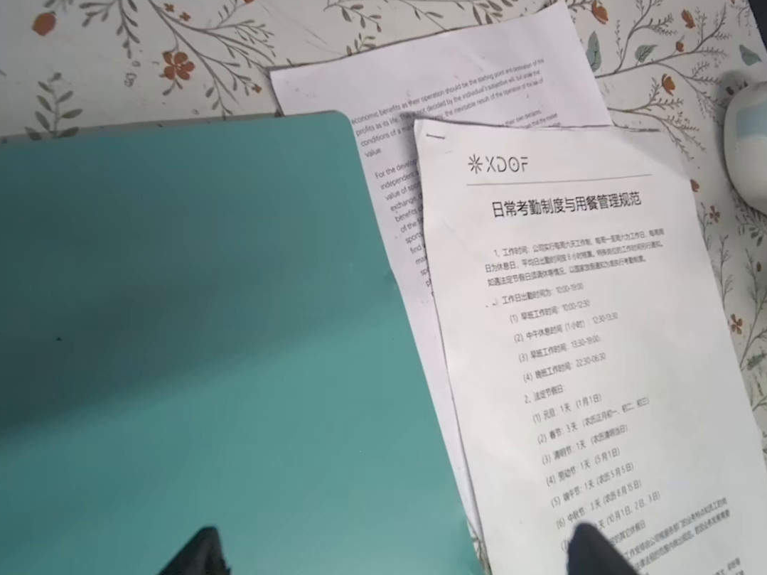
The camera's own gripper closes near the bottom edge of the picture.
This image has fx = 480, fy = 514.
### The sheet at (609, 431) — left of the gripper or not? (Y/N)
N

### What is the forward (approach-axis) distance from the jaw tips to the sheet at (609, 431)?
approximately 14.1 centimeters

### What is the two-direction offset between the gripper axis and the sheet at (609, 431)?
right by 12.3 centimeters; down by 10.4 centimeters

